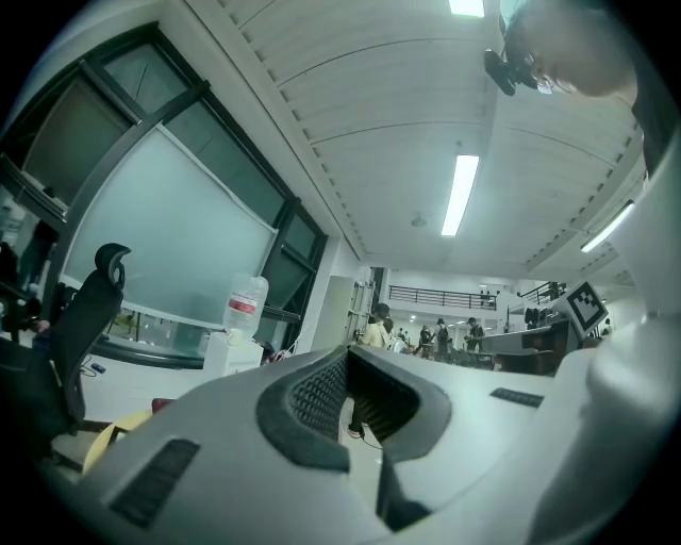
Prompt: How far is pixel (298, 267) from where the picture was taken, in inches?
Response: 90.9 inches

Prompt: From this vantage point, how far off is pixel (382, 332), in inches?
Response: 70.4 inches

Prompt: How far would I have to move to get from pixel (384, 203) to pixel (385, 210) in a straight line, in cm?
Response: 13.7 centimeters

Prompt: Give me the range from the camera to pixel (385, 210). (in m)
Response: 2.281 meters

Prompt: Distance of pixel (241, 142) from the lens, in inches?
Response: 47.7 inches

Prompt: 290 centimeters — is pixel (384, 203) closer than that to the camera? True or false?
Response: True

